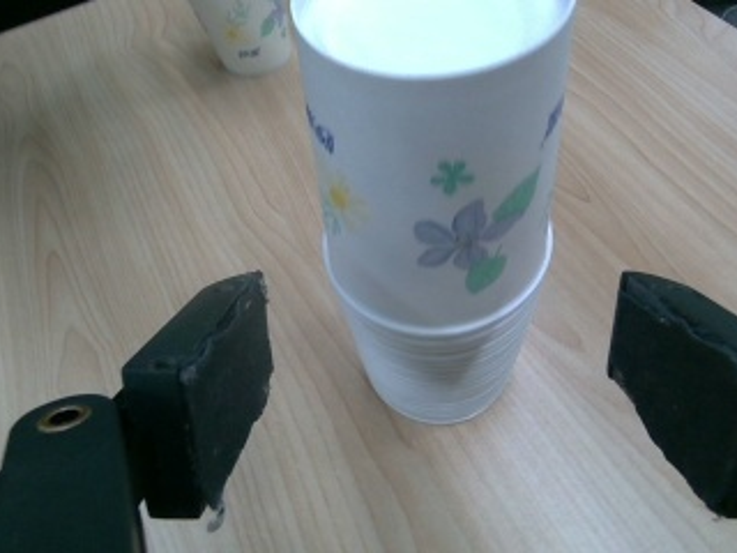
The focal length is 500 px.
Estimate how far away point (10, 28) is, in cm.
42.9
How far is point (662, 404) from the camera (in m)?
0.083
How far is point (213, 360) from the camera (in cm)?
7.3
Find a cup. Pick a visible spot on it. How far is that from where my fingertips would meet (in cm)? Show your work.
Where the fingertips would meet: at (439, 305), depth ≈ 11.2 cm
Cup: at (436, 74), depth ≈ 8.7 cm
Ahead = object depth - fingertip depth = 8.7 - 11.2 = -2.5 cm
Right of the fingertips ≈ -0.2 cm
Down from the fingertips ≈ -4.1 cm
Total distance = sqrt(ahead^2 + right^2 + down^2) = sqrt((-2.5)^2 + (-0.2)^2 + (-4.1)^2) = 4.8 cm
